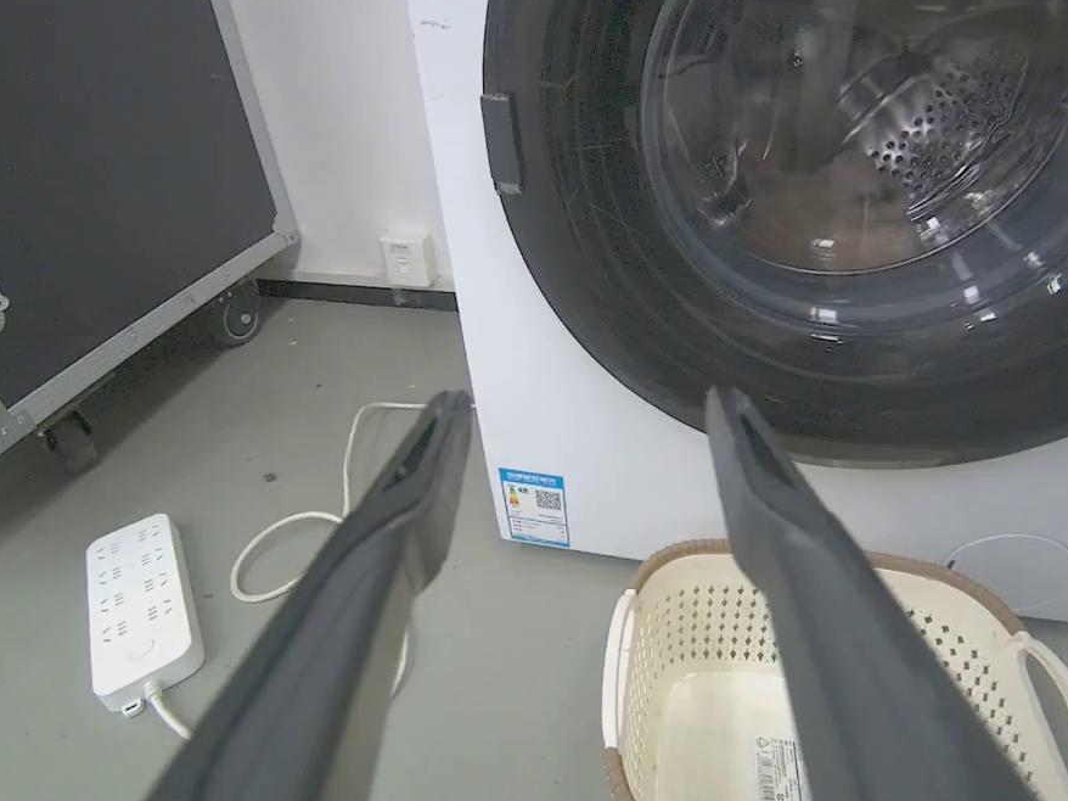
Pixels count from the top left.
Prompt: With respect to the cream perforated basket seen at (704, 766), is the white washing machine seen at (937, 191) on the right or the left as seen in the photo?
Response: Right

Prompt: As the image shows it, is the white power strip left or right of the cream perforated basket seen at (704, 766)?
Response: Left

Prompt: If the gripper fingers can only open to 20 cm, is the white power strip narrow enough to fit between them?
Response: Yep

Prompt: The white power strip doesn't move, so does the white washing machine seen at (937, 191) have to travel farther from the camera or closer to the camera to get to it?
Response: Farther

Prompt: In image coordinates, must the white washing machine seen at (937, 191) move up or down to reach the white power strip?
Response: Down

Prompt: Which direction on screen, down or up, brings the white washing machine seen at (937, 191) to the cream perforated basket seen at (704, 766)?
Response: Down

